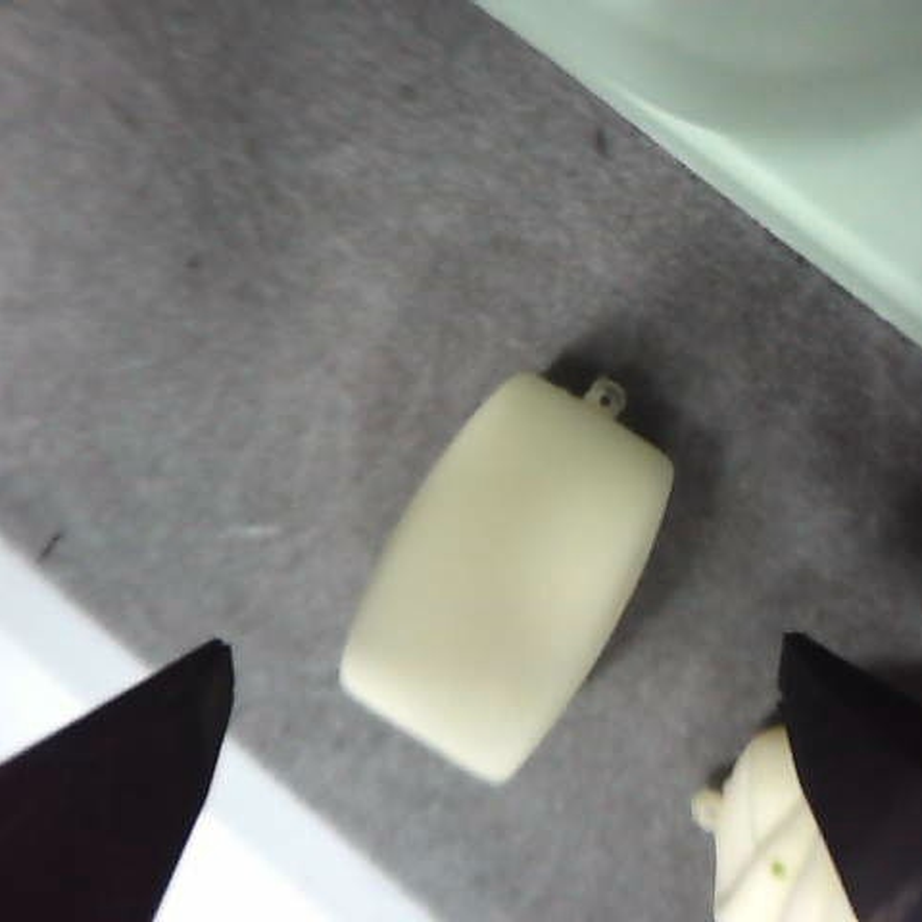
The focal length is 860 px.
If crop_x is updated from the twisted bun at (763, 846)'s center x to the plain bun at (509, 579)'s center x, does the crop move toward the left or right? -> left
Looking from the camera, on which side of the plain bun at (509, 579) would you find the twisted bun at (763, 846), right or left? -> right
